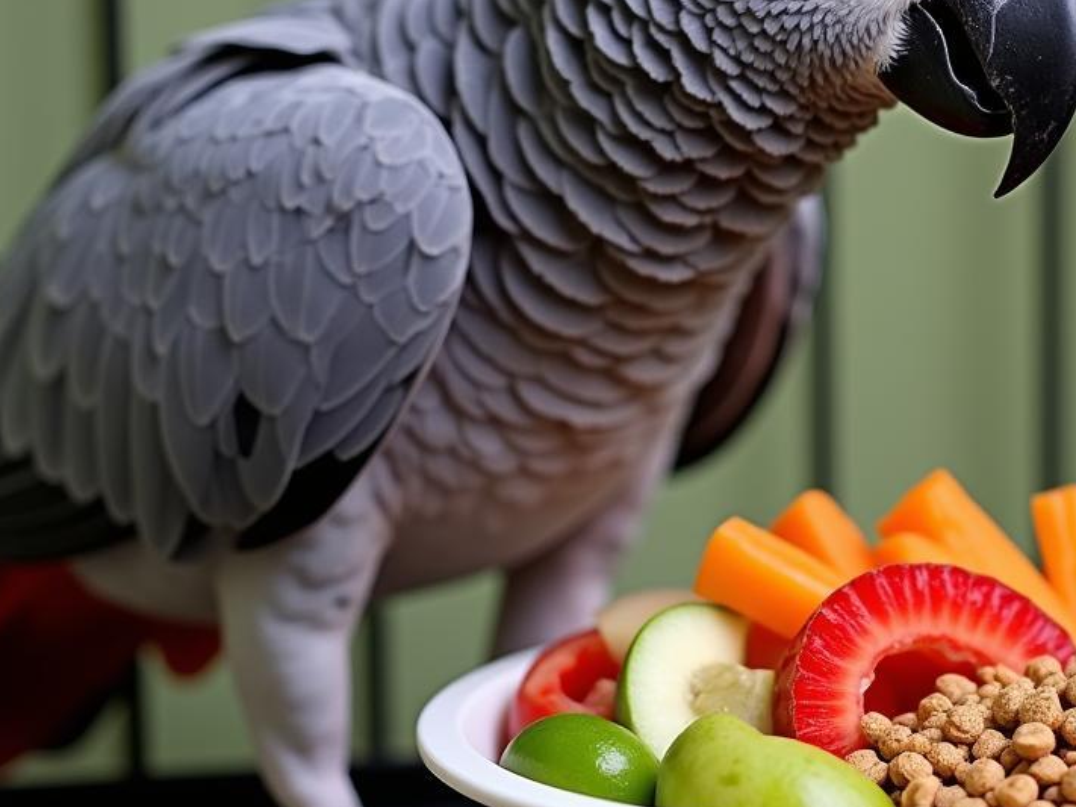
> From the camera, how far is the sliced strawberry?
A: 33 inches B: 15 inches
B
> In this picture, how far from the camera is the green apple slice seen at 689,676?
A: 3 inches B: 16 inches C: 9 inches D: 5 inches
B
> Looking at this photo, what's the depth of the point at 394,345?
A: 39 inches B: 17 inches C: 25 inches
B
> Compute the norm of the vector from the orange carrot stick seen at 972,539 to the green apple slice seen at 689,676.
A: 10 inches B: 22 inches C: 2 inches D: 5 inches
C
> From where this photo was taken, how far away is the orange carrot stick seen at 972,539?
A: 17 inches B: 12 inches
A
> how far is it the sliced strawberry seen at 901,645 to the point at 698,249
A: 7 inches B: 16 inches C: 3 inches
C
